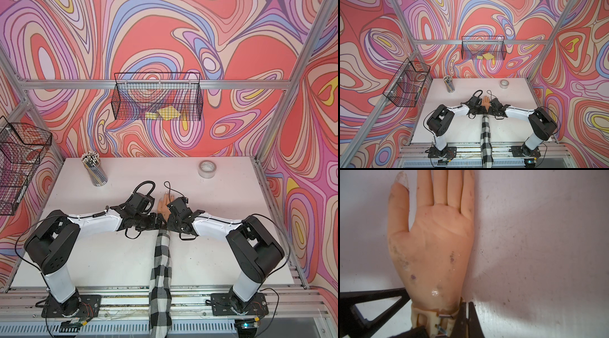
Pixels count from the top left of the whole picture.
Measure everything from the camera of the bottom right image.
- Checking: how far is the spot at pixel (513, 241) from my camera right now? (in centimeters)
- The spot at pixel (513, 241) sits 10.0 centimeters from the camera.
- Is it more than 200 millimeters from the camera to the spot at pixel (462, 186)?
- No.
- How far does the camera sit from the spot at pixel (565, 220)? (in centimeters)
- The depth of the spot at pixel (565, 220) is 8.6 centimeters.
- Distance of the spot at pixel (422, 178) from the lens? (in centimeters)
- The distance between the lens and the spot at pixel (422, 178) is 10.0 centimeters.
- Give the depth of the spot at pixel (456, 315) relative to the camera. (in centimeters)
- The estimated depth of the spot at pixel (456, 315) from the camera is 9.8 centimeters.
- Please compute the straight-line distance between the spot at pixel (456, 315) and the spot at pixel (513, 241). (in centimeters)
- Taking depth into account, the spot at pixel (456, 315) and the spot at pixel (513, 241) are 9.4 centimeters apart.
